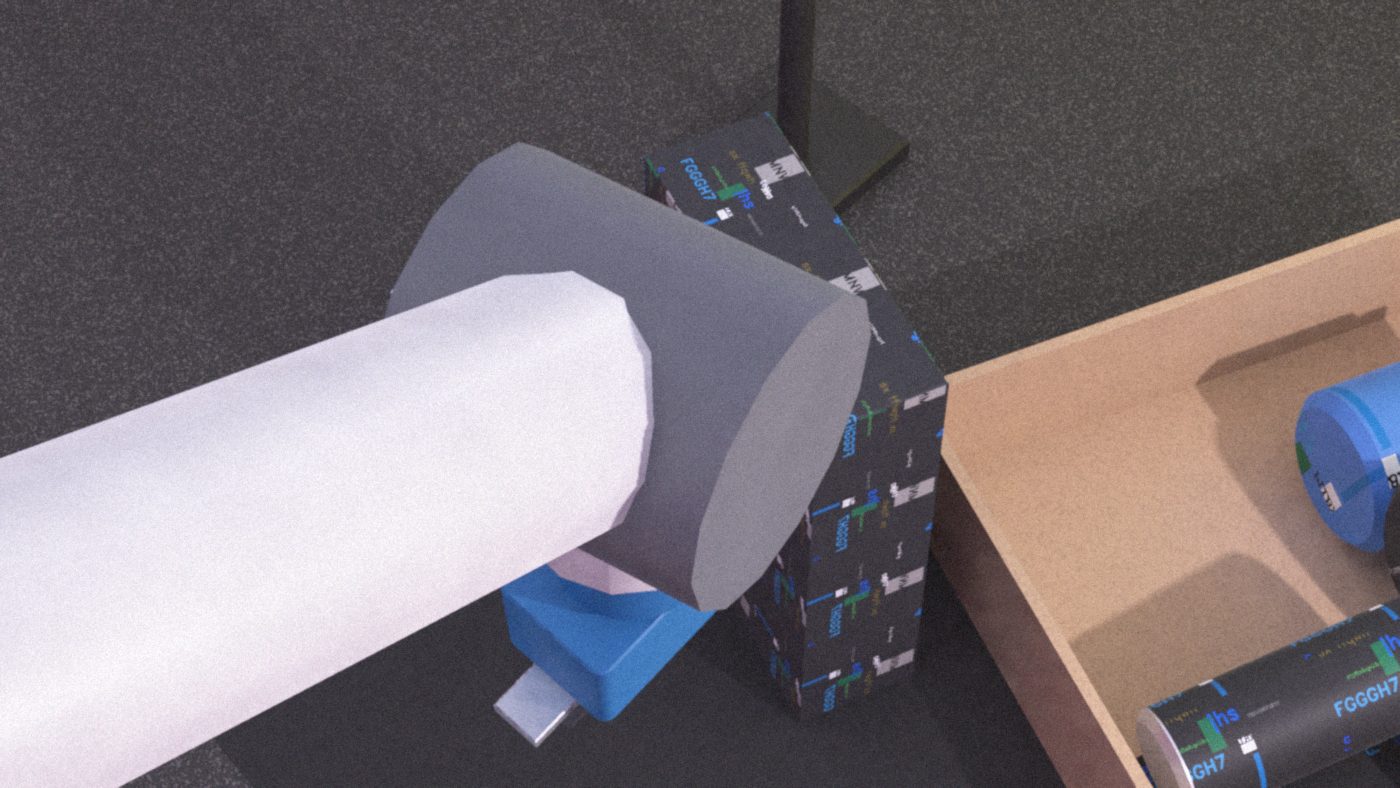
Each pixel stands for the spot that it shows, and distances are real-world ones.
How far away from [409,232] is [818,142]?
21.6 cm

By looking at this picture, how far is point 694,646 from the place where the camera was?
127.3 cm

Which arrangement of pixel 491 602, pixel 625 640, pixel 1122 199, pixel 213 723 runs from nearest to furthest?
pixel 213 723 < pixel 625 640 < pixel 491 602 < pixel 1122 199

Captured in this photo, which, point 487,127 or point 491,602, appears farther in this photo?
point 487,127

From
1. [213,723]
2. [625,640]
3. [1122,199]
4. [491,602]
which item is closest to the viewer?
[213,723]

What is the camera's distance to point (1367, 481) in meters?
1.25

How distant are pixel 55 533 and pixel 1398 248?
3.231 feet

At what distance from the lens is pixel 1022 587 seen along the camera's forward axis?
1.20 metres

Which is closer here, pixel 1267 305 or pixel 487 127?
pixel 1267 305

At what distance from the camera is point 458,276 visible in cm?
62.0

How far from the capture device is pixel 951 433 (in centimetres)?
130.1

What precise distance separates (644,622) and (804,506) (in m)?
0.10

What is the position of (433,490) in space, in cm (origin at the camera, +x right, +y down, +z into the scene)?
(-5.1, 1.9, 53.7)

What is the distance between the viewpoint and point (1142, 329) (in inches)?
51.14

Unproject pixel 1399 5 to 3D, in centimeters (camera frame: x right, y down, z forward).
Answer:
(38.2, -21.2, 152.0)

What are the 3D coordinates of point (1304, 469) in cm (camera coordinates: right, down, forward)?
(28.4, 3.5, 130.6)

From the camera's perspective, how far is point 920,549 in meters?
1.18

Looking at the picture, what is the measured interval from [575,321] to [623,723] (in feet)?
2.21

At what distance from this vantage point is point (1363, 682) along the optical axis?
1.16 metres

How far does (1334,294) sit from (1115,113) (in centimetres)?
18.2

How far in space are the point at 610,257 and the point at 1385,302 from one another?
2.741 feet

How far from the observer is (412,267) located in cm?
62.3
